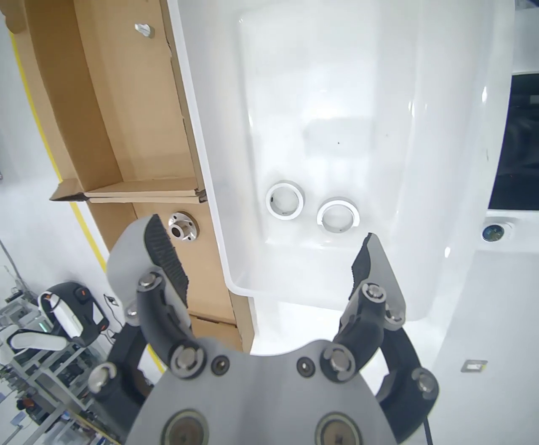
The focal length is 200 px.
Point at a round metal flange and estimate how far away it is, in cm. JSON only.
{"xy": [182, 224], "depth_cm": 32.5}
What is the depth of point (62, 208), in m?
1.66
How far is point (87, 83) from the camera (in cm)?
27.9
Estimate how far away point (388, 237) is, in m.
0.24
